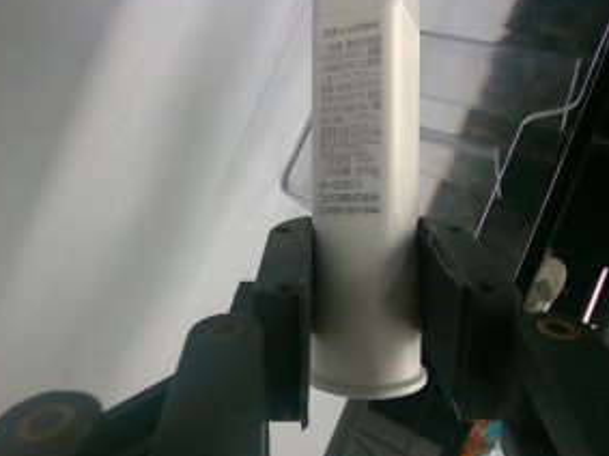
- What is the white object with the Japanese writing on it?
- It is a glue stick.
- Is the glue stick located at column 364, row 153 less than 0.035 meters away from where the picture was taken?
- no
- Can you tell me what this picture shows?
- A dark robotic gripper is holding a white stick with printed text, with a pale surface and some clear, shiny-edged items behind it.
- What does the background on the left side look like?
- A plain, pale grey-white surface
